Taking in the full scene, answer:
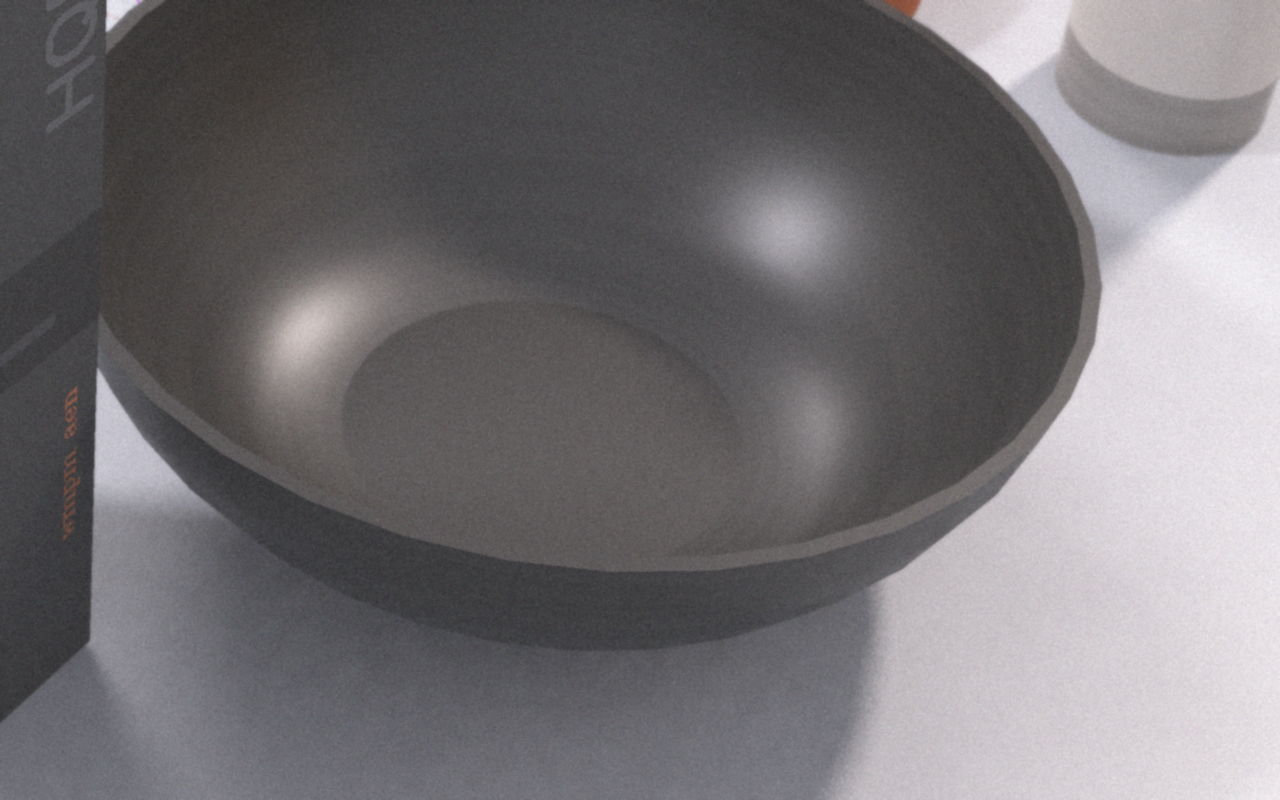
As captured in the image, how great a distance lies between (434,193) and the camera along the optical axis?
591mm

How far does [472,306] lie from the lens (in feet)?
1.91

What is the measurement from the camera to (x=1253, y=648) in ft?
1.79

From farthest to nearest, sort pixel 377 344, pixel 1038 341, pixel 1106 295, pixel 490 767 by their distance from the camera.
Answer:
pixel 1106 295, pixel 377 344, pixel 1038 341, pixel 490 767

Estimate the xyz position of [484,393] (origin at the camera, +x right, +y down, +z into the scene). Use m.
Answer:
(-0.028, -0.001, 0.563)

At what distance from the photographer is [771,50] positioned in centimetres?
59.1

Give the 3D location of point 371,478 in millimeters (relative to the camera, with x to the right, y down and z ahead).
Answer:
(-47, 14, 543)

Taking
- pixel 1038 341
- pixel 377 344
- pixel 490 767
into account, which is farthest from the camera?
pixel 377 344

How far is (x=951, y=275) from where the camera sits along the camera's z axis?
0.56 meters

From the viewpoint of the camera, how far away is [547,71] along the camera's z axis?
0.60m

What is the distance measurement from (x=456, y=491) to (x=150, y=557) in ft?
0.18

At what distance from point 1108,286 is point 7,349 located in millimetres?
255

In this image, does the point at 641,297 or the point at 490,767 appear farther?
the point at 641,297

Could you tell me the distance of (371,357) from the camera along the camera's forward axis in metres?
0.57

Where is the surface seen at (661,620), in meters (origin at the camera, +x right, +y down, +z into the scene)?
(0.003, 0.034, 0.472)

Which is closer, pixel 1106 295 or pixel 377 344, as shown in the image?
pixel 377 344

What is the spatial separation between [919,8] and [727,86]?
10.4 centimetres

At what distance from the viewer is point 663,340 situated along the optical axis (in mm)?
582

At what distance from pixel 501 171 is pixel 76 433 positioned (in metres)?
0.14

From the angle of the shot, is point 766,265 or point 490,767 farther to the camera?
point 766,265

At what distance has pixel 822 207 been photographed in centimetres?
58.7

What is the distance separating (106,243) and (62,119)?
0.333 ft

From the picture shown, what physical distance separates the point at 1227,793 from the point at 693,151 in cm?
16.3
